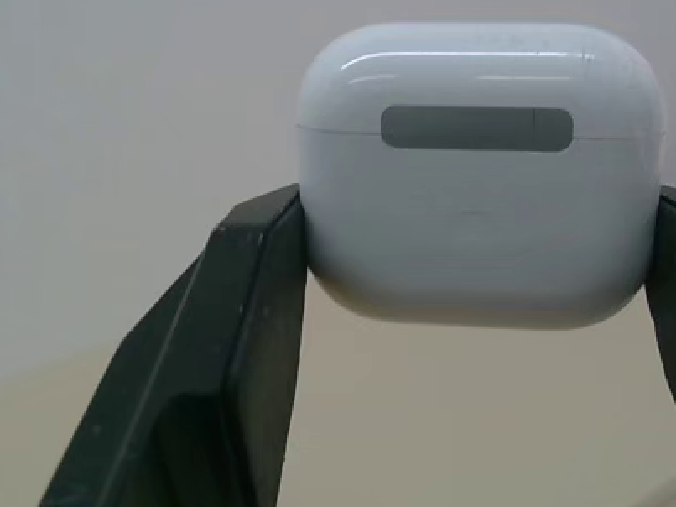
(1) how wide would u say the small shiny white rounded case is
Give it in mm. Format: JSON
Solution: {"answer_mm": 47}
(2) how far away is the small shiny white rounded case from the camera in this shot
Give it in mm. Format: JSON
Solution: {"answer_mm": 85}
